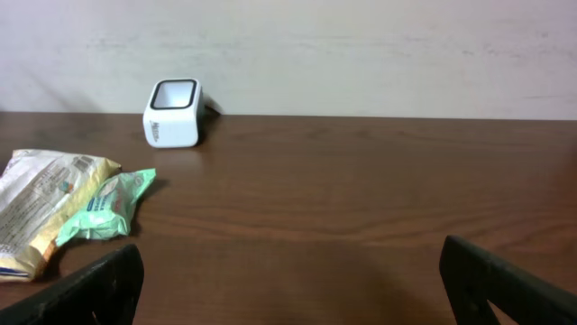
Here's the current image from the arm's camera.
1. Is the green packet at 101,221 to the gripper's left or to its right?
left
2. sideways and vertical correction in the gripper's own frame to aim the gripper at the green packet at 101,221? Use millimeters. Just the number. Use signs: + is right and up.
[-194, -113]
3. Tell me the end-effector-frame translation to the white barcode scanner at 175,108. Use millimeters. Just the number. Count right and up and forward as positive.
[-184, -49, 398]
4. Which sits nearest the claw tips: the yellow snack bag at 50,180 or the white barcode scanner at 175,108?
yellow snack bag
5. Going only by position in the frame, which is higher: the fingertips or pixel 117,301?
the fingertips
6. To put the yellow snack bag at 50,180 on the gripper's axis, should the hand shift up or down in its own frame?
down
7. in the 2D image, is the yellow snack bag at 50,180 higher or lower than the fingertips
higher
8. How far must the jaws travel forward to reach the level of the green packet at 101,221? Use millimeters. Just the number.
177
